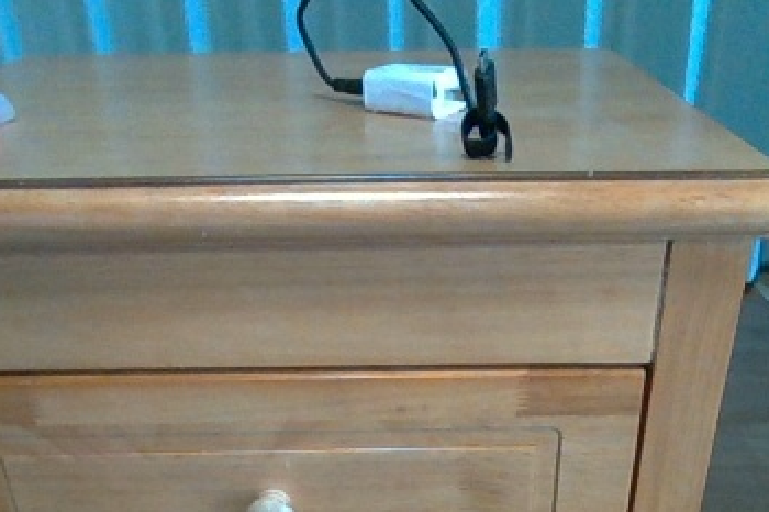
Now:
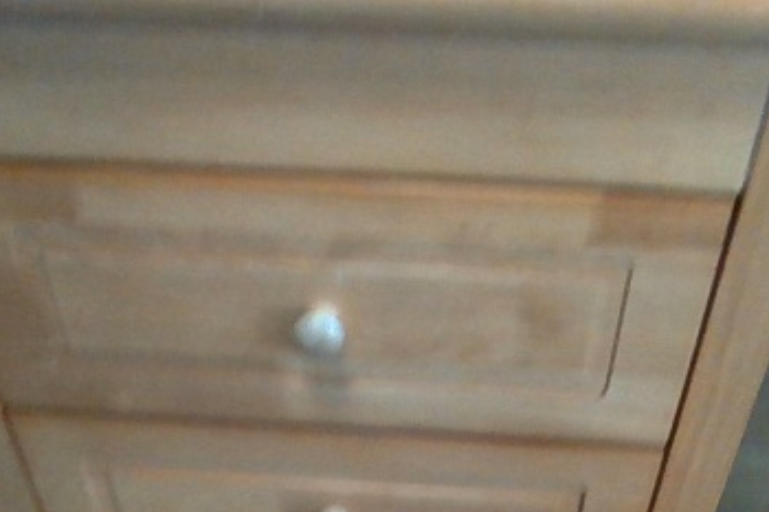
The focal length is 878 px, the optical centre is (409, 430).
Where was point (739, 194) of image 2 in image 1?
[649, 363]
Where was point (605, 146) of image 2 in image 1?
[523, 329]
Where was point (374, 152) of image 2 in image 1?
[314, 347]
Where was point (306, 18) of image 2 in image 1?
[245, 238]
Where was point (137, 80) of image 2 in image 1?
[92, 297]
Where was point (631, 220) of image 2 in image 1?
[555, 393]
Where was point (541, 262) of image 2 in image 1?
[476, 436]
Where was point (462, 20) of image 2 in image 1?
[385, 232]
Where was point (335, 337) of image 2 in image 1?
out of view
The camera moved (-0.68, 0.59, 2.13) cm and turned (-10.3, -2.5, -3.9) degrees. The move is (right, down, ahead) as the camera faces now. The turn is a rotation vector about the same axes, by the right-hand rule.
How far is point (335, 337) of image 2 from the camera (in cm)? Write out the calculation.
Match in image 1: out of view, so can't triangulate
Depth ~ 43.2 cm
